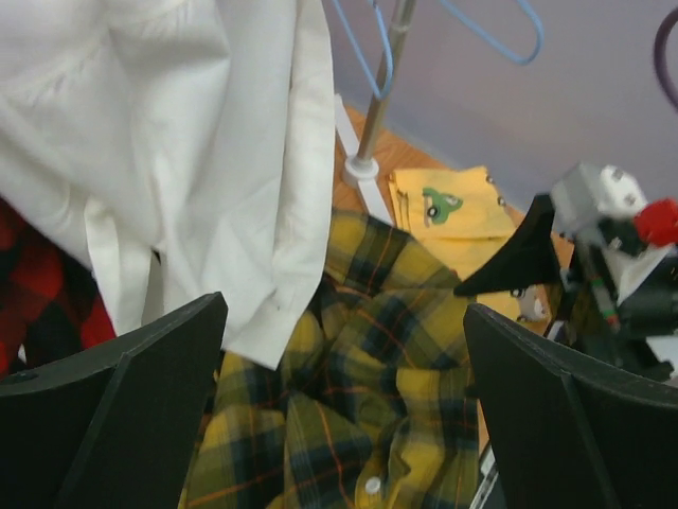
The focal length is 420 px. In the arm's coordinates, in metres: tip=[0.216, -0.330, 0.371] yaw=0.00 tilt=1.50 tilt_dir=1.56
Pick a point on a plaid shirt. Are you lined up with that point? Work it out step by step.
Plaid shirt: pixel (363, 419)
Where the gripper would land if lowered straight down: (307, 450)
Error right in the picture ≈ 0.053 m
Error up in the picture ≈ 0.037 m
Picture right, in the arm's axes = (cos(yaw), sin(yaw)) = (cos(0.00), sin(0.00)) = (1.000, 0.000)
Picture up, in the arm's axes = (-sin(yaw), cos(yaw)) = (0.000, 1.000)
Move = error right * picture right + error up * picture up = 0.053 * (1.000, 0.000) + 0.037 * (0.000, 1.000) = (0.053, 0.037) m
New position = tip + move = (0.216, -0.330) + (0.053, 0.037) = (0.269, -0.293) m
Length of the move = sqrt(0.053^2 + 0.037^2) = 0.065 m
Lined up (within 0.02 m)? 0.065 >= 0.02, so no
